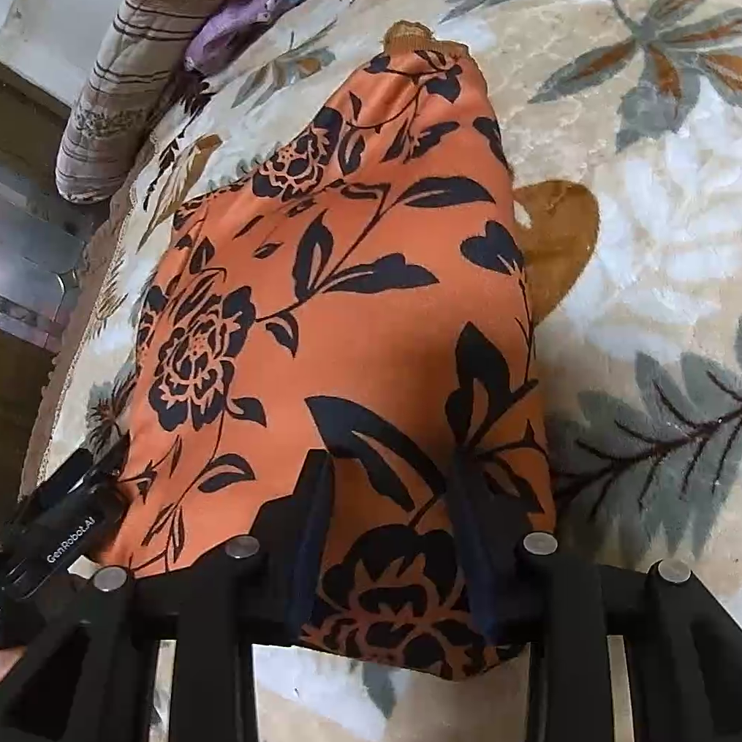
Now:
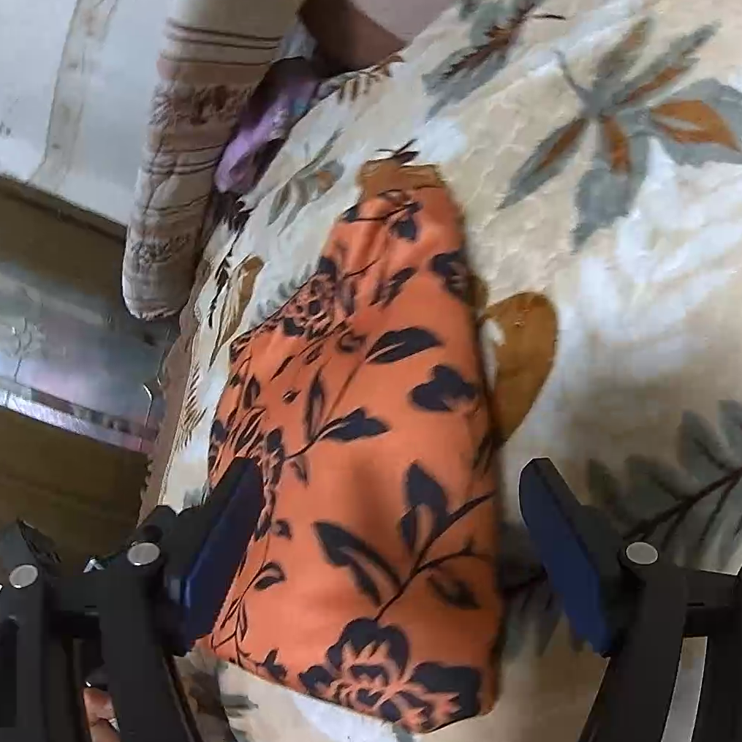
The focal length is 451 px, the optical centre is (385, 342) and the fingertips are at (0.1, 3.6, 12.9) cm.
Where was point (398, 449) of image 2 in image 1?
[446, 307]
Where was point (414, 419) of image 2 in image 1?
[465, 274]
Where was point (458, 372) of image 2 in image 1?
[510, 234]
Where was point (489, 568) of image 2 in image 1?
[546, 465]
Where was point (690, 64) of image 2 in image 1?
out of view
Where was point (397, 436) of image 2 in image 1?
[444, 290]
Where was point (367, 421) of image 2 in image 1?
[404, 269]
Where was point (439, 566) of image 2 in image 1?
[496, 459]
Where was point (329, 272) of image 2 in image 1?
[329, 126]
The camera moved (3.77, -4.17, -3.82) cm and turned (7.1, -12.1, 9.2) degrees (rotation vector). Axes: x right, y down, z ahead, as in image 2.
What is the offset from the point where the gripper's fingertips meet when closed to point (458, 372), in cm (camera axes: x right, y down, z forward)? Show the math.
Match in image 1: (510, 234)
Lens distortion: small
Without the rotation = (510, 234) rotated by (-7.1, 12.1, -9.2) degrees = (599, 258)
Parallax in x = 599 − 458 = 141 px
Pixels from centre = 599 − 385 = 214 px
Depth = (focal length × move right − pixels from centre × move ahead) ÷ parallax = (451 × 3.77 − 214 × (-3.82)) ÷ 141 = (1700.27 − (-817.48)) ÷ 141 = 2517.75 ÷ 141 = 17.9 cm
Right of the camera = (x − centre x) × depth ÷ focal length = (458 − 385) × 17.9 ÷ 451 = 2.9 cm
Down from the camera = (y − centre y) × depth ÷ focal length = (372 − 342) × 17.9 ÷ 451 = 1.2 cm
From the fingertips = (right, down, depth) − fingertips = (2.9, 1.2, 17.9) − (0.1, 3.6, 12.9) = (2.8, -2.4, 5.0) cm
Between the fingers? no
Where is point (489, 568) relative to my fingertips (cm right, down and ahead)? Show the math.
Match in image 1: (546, 465)
Lens distortion: significant, but it mostly cancels in the depth
Without the rotation = (546, 465) rotated by (-7.1, 12.1, -9.2) degrees = (700, 505)
Parallax in x = 700 − 489 = 211 px
Pixels from centre = 700 − 385 = 315 px
Depth = (focal length × move right − pixels from centre × move ahead) ÷ parallax = (451 × 3.77 − 315 × (-3.82)) ÷ 211 = (1700.27 − (-1203.3)) ÷ 211 = 2903.57 ÷ 211 = 13.8 cm
Right of the camera ≈ 3.5 cm
Down from the camera ≈ 7.8 cm
From the fingertips = (right, down, depth) − fingertips = (3.5, 7.8, 13.8) − (0.1, 3.6, 12.9) = (3.4, 4.2, 0.9) cm
Between the fingers? no
